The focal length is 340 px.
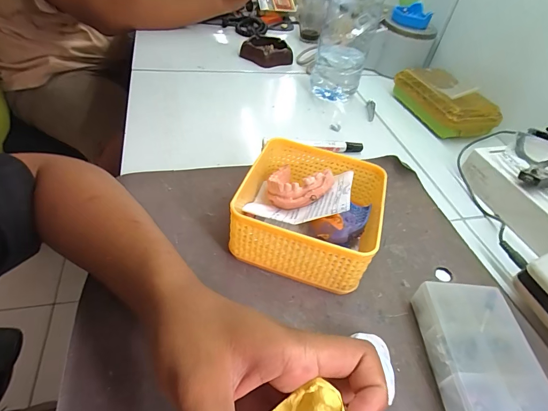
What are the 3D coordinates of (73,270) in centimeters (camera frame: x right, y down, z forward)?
(-64.8, 21.0, 108.3)

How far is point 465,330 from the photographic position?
27.0cm

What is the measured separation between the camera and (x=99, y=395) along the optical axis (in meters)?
0.233

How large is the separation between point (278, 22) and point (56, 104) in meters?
0.592

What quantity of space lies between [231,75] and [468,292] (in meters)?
0.513

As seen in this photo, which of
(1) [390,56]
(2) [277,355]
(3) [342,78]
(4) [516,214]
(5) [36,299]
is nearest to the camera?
(2) [277,355]

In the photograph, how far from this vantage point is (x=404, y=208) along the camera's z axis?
411 millimetres

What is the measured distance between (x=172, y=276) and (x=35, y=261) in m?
1.074

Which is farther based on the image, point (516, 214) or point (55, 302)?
point (55, 302)

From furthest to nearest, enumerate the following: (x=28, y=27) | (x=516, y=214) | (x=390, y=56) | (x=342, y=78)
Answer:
(x=28, y=27)
(x=390, y=56)
(x=342, y=78)
(x=516, y=214)

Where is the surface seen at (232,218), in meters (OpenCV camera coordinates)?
(-0.036, 0.011, 0.292)

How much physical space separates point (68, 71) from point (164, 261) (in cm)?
84.3

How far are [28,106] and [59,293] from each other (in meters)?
0.571

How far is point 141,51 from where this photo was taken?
0.747 meters

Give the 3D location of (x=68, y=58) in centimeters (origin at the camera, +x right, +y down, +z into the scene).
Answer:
(-51.5, -37.0, 84.3)

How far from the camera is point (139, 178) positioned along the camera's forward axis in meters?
0.390

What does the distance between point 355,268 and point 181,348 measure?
0.166 meters

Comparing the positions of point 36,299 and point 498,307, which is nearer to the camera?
point 498,307

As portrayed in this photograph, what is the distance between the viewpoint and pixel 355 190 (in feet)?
1.269

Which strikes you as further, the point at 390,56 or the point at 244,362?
the point at 390,56

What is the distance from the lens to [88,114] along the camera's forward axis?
2.784 feet

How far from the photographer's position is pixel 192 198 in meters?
0.379

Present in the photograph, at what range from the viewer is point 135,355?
25.4cm
